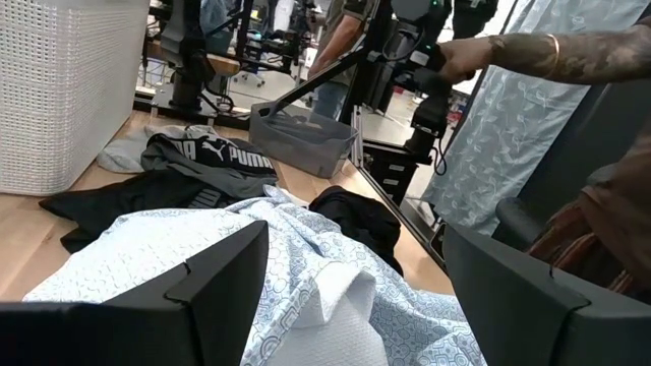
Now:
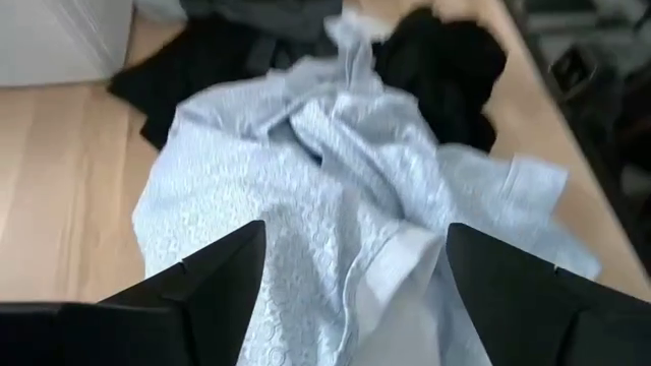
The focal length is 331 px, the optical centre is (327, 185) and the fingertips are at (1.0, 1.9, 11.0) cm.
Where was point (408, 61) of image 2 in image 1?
[329, 209]
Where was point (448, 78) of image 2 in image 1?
[360, 228]
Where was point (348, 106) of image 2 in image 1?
[290, 207]
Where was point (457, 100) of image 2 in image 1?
[369, 239]
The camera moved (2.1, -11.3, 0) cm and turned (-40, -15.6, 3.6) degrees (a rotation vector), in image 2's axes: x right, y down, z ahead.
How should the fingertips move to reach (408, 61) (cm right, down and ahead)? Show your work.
In image 1: (329, 209)
Lens distortion: small
With the camera's turn undone = (329, 209) rotated by (40, 15.6, -3.6) degrees = (431, -65)
Disparity in y = -65 - 61 = -126 px
Pixels from centre = -65 - 185 = -250 px
Depth = (focal length × move down - pixels from centre × move ahead) / disparity = (331 × (-11.3) - (-250) × 0) / (-126) = (-3740.3 - 0) / (-126) = -3740.3 / (-126) = 29.7 cm
Right of the camera ≈ 7.3 cm
Down from the camera ≈ -11.3 cm
Offset = (right, down, depth) - fingertips = (7.3, -11.3, 29.7) - (1.0, 1.9, 11.0) = (6.3, -13.2, 18.7) cm
Between the fingers? no
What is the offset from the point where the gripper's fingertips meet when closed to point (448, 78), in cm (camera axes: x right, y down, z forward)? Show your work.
In image 1: (360, 228)
Lens distortion: small
With the camera's turn undone = (360, 228) rotated by (40, 15.6, -3.6) degrees = (471, -42)
Disparity in y = -42 - 78 = -120 px
Pixels from centre = -42 - 185 = -227 px
Depth = (focal length × move down - pixels from centre × move ahead) / disparity = (331 × (-11.3) - (-227) × 0) / (-120) = (-3740.3 - 0) / (-120) = -3740.3 / (-120) = 31.2 cm
Right of the camera = (x - centre x) × depth / focal length = (448 - 327) × 31.2 / 331 = 11.4 cm
Down from the camera = (y - centre y) × depth / focal length = (78 - 185) × 31.2 / 331 = -10.1 cm
Offset = (right, down, depth) - fingertips = (11.4, -10.1, 31.2) - (1.0, 1.9, 11.0) = (10.4, -12.0, 20.2) cm
Between the fingers? no
